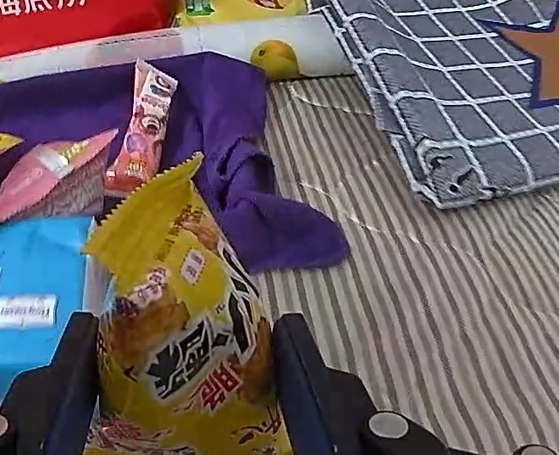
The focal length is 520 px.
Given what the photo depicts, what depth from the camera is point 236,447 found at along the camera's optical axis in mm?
112

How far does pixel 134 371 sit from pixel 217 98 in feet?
1.011

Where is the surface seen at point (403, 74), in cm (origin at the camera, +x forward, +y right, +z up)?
(35.0, 9.0, 10.5)

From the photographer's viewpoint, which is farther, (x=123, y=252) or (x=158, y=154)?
(x=158, y=154)

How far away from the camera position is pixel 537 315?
0.264m

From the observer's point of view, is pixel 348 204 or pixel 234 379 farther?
pixel 348 204

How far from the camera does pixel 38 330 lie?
0.184 metres

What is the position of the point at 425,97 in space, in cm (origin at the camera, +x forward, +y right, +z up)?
(34.3, 10.3, 8.7)

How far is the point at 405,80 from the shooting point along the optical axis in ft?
1.139

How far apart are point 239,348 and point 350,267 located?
19.6 centimetres

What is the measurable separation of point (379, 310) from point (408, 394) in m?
0.052

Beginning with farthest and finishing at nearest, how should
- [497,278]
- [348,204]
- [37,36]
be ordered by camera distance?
[37,36], [348,204], [497,278]

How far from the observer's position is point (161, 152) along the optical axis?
13.74 inches

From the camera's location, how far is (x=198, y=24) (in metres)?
0.455

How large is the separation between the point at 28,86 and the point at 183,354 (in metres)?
0.381

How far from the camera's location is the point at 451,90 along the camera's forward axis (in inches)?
14.53

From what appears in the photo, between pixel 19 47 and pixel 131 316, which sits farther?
pixel 19 47

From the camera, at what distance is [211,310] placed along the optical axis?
0.097 m

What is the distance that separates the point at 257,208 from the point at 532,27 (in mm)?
354

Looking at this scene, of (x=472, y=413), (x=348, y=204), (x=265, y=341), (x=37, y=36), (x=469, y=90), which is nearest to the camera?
(x=265, y=341)

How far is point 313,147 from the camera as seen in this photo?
0.380m

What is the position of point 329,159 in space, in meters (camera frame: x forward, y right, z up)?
(0.369, 0.036, 0.048)

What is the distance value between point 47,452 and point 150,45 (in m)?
0.397
